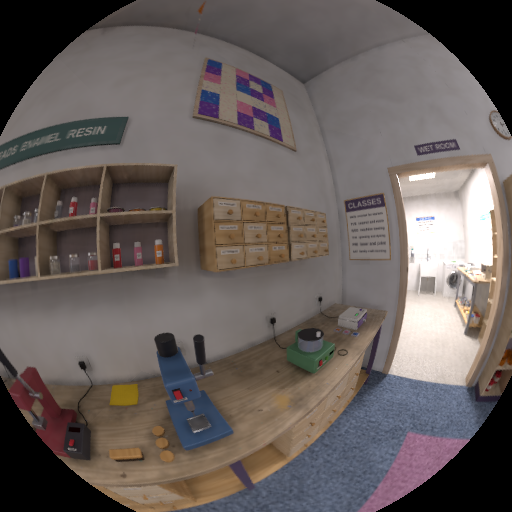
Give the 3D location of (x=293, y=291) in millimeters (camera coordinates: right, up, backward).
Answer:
(277, -263, -1220)

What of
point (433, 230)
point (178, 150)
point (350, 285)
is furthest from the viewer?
point (433, 230)

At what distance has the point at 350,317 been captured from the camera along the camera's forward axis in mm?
1024

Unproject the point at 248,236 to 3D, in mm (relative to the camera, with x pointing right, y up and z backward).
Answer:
(-33, 87, -752)

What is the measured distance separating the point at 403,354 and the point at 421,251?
3.528m

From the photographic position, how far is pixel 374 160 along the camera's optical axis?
4.017ft

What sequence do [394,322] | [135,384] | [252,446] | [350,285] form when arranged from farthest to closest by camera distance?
[350,285] > [394,322] > [135,384] > [252,446]

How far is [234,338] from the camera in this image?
92.2cm

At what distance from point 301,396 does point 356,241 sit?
4.950 ft

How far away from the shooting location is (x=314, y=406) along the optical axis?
449 mm

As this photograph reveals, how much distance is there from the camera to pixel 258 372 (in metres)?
0.713

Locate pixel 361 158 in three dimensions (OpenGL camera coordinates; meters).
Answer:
(1.102, 1.018, -1.334)

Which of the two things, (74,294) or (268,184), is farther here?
(268,184)

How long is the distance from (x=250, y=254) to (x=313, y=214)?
0.566 m

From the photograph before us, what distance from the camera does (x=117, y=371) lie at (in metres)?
0.508

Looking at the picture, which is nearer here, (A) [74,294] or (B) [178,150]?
(A) [74,294]

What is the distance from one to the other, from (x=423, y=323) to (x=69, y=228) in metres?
4.170

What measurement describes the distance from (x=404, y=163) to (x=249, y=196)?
1500mm

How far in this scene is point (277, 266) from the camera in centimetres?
112.5

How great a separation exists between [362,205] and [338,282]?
33.26 inches

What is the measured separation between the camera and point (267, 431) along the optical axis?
355 millimetres

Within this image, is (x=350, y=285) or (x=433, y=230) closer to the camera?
(x=350, y=285)

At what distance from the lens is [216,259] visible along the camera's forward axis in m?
0.668
